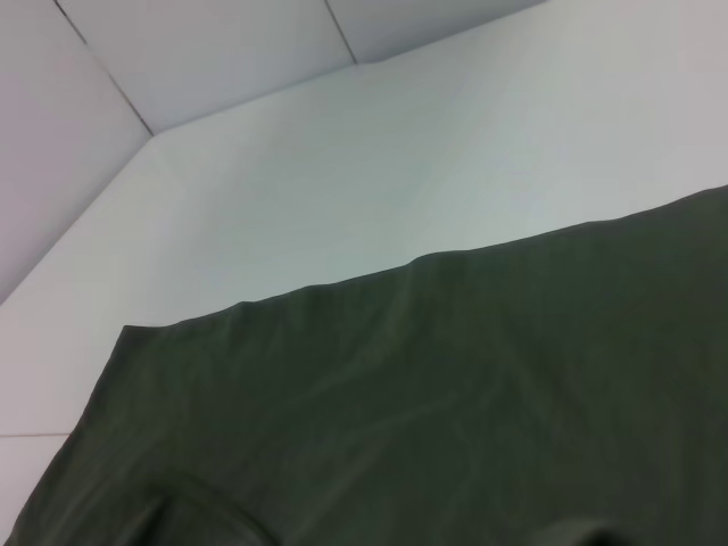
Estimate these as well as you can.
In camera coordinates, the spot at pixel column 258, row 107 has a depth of 99.5 centimetres.
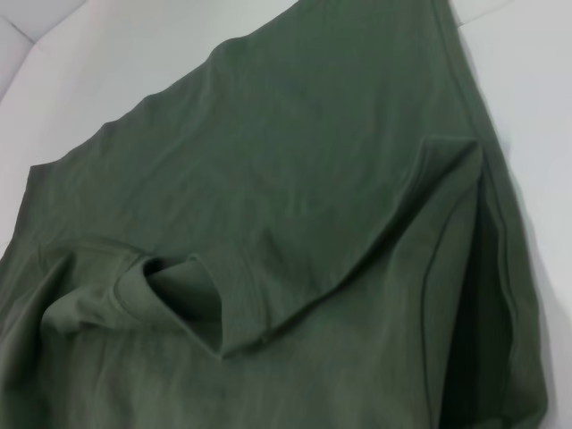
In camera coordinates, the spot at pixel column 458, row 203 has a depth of 27.2 centimetres.
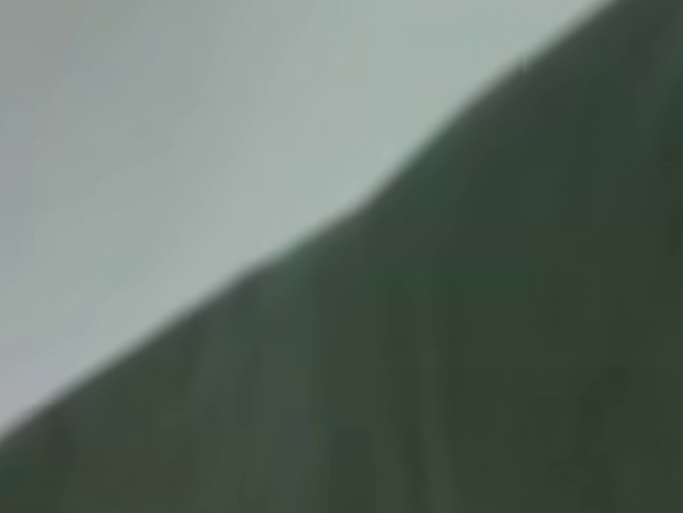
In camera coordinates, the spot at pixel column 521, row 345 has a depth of 34.1 centimetres.
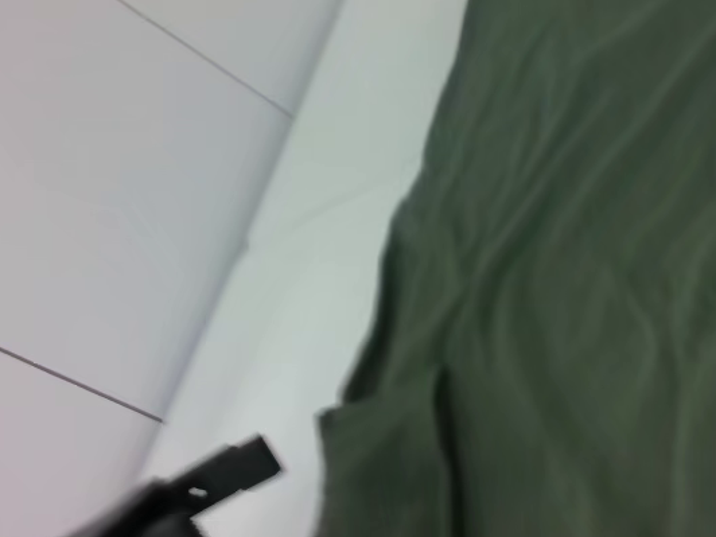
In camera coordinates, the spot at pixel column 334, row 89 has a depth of 89.1 centimetres.
